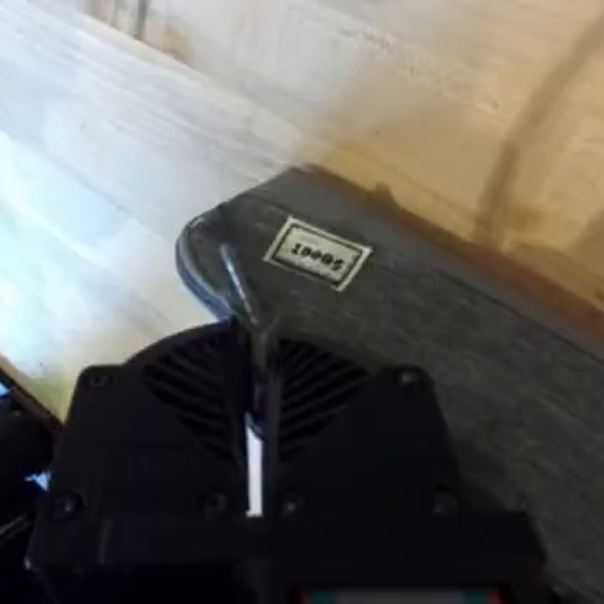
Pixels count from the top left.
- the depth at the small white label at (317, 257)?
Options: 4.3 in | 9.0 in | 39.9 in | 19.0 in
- 9.0 in
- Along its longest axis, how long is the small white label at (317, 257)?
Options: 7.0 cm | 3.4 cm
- 3.4 cm
